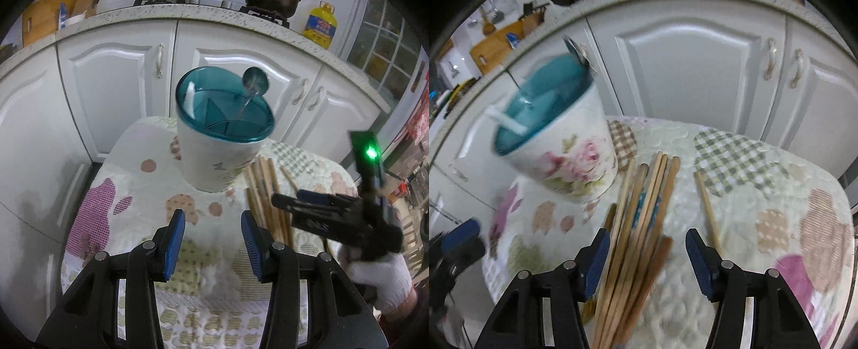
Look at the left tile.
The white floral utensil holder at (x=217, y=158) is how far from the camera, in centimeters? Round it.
17 cm.
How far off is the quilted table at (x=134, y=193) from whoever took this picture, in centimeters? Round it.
22 cm.
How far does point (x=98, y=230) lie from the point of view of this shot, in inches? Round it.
7 in.
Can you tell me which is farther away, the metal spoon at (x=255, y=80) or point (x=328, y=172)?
Point (x=328, y=172).
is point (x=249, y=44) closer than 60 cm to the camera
Yes.
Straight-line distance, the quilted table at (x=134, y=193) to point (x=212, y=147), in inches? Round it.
5 in.
